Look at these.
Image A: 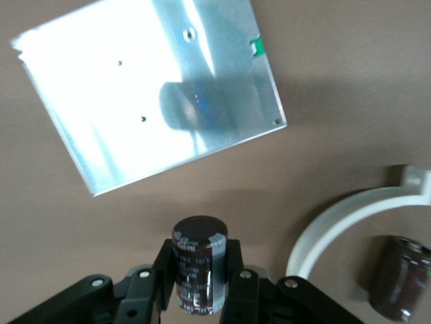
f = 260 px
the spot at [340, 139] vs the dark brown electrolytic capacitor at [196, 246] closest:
the dark brown electrolytic capacitor at [196, 246]
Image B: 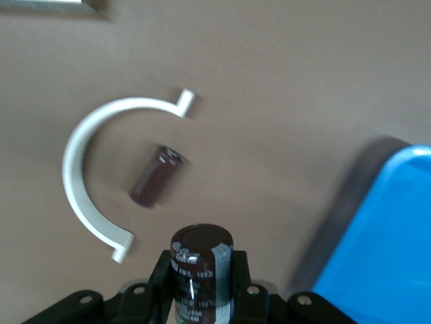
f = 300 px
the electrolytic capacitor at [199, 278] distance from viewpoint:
129 mm
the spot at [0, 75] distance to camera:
295 mm
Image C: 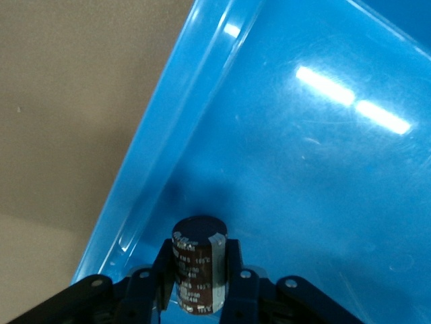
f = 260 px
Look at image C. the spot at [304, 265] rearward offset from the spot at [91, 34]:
53 mm
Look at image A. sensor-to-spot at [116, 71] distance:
147 mm
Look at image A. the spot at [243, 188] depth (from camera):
207 mm
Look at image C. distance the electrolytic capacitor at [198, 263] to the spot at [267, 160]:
67 mm
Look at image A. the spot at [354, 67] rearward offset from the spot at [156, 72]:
37 mm
